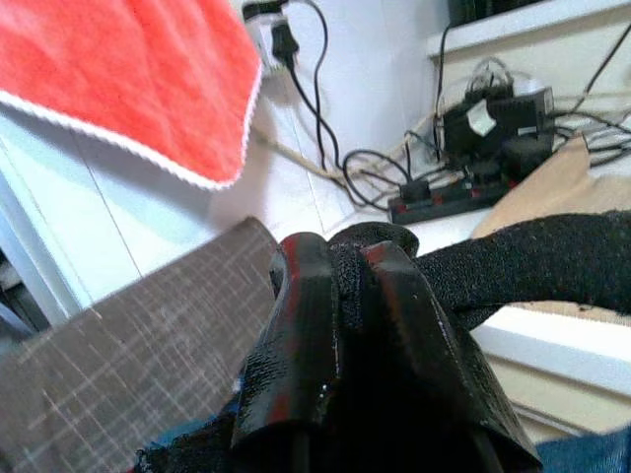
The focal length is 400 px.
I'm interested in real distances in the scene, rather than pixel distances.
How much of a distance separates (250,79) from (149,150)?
13.8cm

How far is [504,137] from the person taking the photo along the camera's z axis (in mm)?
689

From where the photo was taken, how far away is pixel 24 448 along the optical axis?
31.4cm

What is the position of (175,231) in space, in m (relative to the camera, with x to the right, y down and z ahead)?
(-0.165, 0.000, 0.473)

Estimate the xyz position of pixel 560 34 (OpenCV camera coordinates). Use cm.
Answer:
(43.0, -34.4, 69.7)

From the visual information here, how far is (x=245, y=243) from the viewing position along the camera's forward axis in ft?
1.582

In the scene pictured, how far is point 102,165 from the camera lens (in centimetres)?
40.5

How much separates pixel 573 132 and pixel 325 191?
436 mm

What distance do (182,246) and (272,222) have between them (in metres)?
0.142

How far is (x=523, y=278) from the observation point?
0.096 metres

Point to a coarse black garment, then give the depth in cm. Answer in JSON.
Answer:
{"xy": [513, 260], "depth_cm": 9.6}

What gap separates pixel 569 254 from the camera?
9.3cm

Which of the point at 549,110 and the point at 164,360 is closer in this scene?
the point at 164,360

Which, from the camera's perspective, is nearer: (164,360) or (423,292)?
(423,292)

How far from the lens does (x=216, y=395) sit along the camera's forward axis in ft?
1.316

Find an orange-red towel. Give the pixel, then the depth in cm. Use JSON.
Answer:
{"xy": [129, 69], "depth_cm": 34.6}

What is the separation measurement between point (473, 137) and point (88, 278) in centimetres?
62.5

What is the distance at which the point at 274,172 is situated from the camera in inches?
22.55

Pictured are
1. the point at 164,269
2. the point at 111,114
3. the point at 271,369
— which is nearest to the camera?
the point at 271,369
